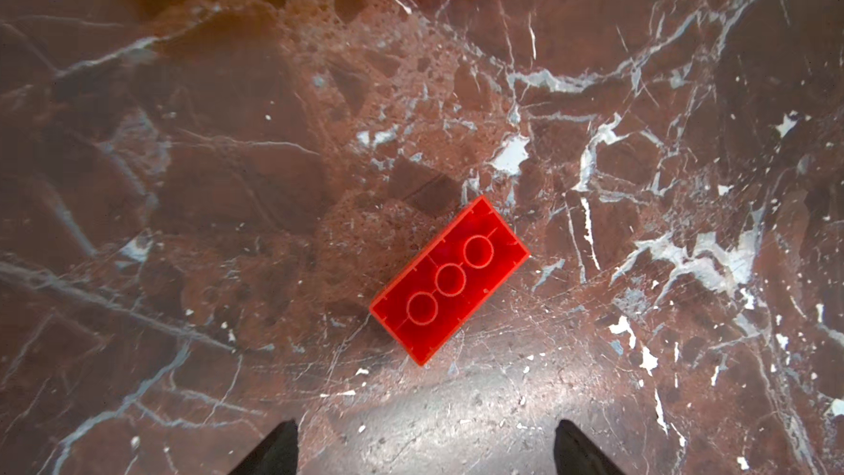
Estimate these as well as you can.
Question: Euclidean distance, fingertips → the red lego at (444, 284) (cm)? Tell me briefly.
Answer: The red lego at (444, 284) is 5.6 cm away.

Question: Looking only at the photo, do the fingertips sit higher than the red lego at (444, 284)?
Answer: No.

